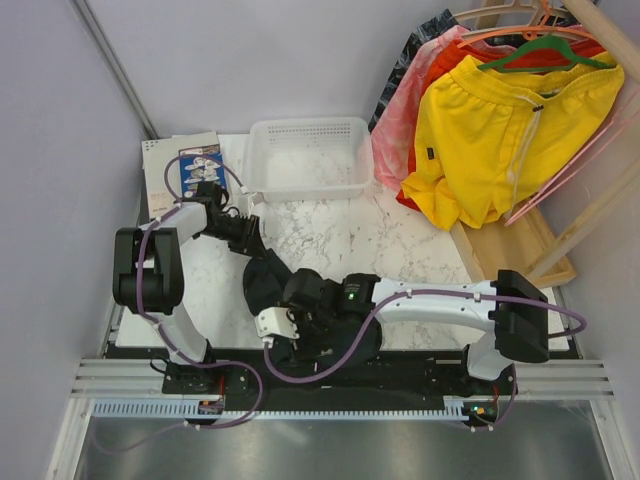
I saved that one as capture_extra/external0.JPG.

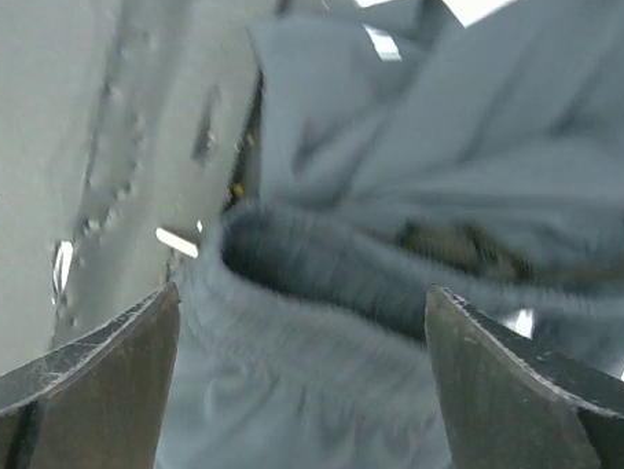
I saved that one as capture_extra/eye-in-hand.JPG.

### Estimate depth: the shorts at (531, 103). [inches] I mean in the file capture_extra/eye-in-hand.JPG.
7.6

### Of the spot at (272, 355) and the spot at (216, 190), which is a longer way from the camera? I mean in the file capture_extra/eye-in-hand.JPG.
spot at (216, 190)

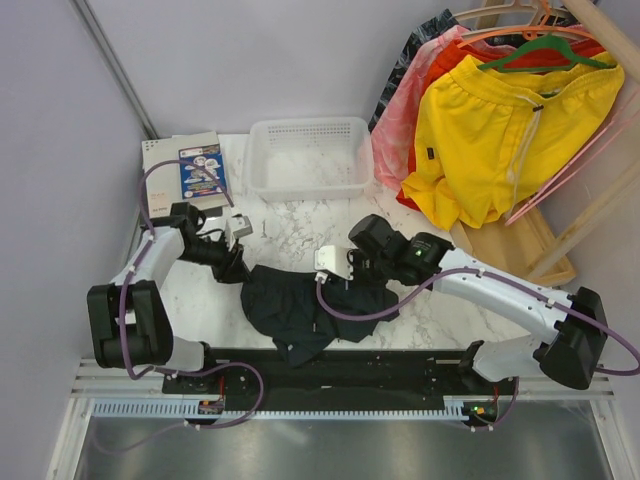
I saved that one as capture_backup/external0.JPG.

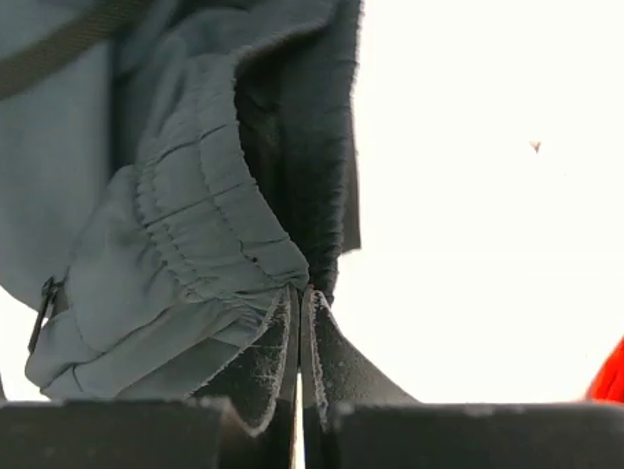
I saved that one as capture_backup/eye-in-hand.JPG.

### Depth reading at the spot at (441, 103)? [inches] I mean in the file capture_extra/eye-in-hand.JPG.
7.9

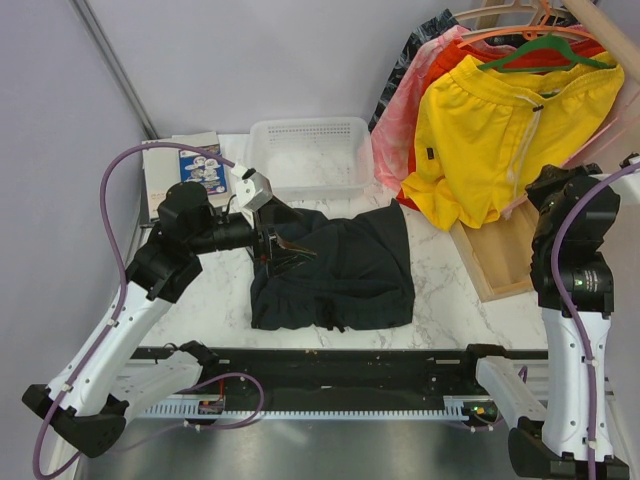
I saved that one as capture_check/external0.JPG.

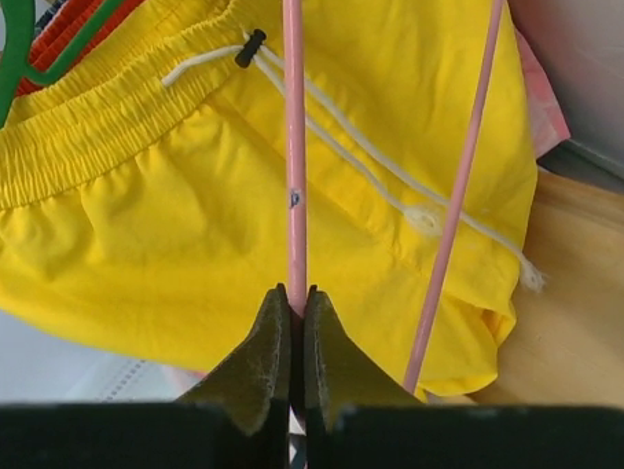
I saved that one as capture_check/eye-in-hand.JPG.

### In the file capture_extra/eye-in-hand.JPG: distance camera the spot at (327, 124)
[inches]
8.2

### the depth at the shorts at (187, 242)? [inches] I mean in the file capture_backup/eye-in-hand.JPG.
6.8

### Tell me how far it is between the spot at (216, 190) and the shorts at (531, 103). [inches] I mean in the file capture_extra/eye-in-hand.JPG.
5.2

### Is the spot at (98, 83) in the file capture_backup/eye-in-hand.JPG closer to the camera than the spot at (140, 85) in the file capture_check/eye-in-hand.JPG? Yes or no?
Yes

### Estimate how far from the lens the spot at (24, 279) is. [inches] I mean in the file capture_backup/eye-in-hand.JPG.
8.6

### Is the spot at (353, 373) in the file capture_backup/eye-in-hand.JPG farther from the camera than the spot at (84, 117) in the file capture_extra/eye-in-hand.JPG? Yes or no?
No

